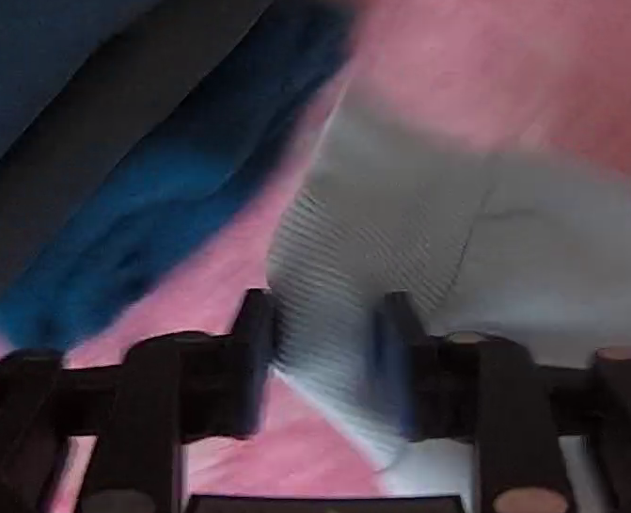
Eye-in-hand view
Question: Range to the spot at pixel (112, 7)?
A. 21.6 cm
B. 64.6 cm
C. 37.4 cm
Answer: A.

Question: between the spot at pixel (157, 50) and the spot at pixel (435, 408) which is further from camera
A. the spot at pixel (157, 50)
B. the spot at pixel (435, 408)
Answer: A.

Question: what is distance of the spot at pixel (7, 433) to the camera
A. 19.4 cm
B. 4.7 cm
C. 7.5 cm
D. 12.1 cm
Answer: C.

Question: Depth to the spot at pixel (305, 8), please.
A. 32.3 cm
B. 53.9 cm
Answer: A.

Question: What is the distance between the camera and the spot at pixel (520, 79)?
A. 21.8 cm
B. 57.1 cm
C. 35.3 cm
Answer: C.

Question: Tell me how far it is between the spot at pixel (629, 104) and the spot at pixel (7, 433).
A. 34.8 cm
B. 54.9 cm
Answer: A.

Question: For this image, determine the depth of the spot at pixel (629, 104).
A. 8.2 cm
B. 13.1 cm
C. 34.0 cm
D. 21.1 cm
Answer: C.

